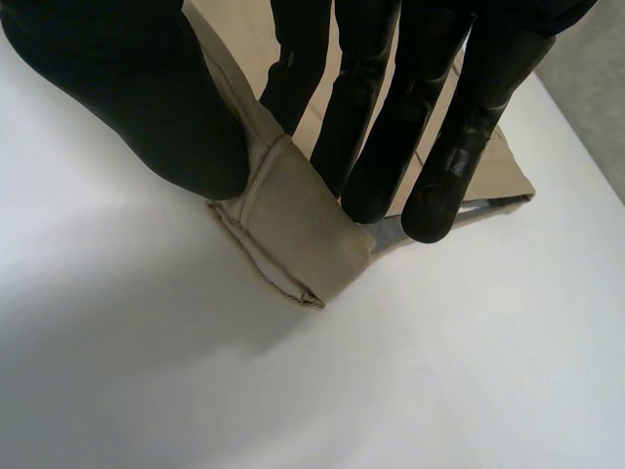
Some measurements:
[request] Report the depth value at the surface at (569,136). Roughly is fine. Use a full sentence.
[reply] The camera sees the surface at (569,136) at a depth of 23 inches.
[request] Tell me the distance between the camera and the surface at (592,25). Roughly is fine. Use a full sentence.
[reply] The surface at (592,25) is at a depth of 22 inches.
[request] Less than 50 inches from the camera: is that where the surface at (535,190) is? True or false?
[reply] True
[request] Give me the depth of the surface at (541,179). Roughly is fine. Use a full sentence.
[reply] Along the camera's viewing axis, the surface at (541,179) is 21 inches out.
